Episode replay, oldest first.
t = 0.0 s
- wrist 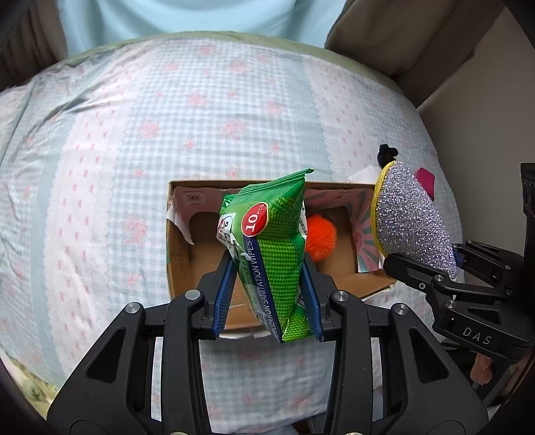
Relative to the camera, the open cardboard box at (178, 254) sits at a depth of 0.23 meters.
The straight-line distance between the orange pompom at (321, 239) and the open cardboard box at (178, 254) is 0.20 meters.
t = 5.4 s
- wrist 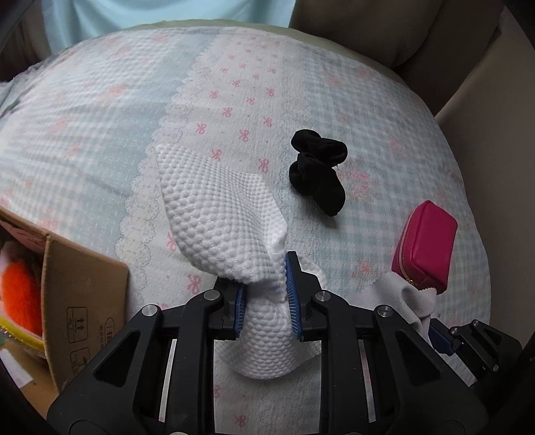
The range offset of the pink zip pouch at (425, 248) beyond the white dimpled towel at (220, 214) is 0.06 meters.
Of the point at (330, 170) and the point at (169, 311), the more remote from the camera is the point at (330, 170).
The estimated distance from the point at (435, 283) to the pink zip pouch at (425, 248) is 0.04 meters.
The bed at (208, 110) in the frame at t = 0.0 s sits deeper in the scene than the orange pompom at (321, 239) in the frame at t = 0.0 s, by 0.09 meters.
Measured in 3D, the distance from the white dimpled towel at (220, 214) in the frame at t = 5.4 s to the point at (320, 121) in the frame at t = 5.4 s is 0.21 meters.
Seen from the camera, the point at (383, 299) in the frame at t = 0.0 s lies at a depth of 0.35 meters.
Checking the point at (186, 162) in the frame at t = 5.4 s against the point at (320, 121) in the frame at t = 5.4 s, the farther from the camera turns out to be the point at (320, 121) in the frame at t = 5.4 s.
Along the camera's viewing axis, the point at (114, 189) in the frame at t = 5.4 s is 0.16 meters out.
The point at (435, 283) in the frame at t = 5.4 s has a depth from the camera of 0.14 meters.
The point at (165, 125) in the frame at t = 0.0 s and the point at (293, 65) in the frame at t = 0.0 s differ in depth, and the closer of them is the point at (165, 125) in the frame at t = 0.0 s.
